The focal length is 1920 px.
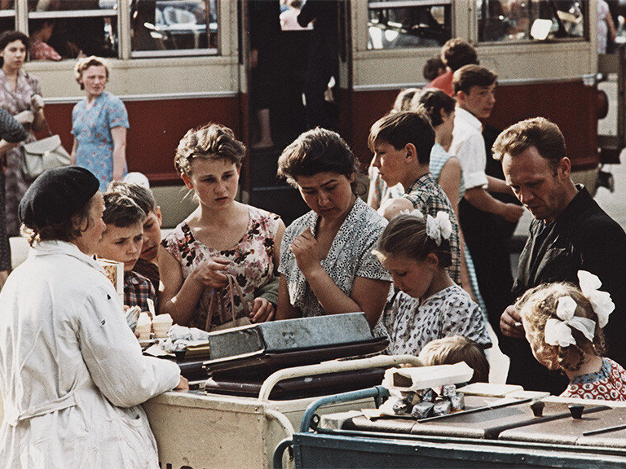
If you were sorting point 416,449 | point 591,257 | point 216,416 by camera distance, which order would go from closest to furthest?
point 416,449
point 216,416
point 591,257

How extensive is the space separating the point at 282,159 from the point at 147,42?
35.3ft

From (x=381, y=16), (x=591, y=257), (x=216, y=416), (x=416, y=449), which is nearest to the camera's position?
(x=416, y=449)

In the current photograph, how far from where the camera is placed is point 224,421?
5.36m

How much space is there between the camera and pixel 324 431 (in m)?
4.95

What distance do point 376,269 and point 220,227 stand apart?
1.01m

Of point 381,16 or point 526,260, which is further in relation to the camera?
point 381,16

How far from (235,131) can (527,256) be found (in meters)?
11.2

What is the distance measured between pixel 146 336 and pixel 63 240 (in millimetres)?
1393

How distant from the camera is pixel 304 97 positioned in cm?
1904

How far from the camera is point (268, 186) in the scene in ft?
60.6

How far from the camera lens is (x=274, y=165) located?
61.2 ft

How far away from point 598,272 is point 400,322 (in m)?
1.03

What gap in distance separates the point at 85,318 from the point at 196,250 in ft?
7.33

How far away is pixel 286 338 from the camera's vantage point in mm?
5619

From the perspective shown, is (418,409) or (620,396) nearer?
(418,409)

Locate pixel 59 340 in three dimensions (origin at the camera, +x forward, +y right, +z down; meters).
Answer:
(5.43, -0.72, 0.30)

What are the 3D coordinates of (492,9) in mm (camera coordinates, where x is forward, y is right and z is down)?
(18069, 1686, -2114)

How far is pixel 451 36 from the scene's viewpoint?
59.2ft

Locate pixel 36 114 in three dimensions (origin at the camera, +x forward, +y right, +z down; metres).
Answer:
(16.58, -2.39, -1.04)

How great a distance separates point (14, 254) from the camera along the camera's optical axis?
18601 mm

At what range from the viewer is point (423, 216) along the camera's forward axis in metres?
7.21

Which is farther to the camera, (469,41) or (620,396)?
(469,41)
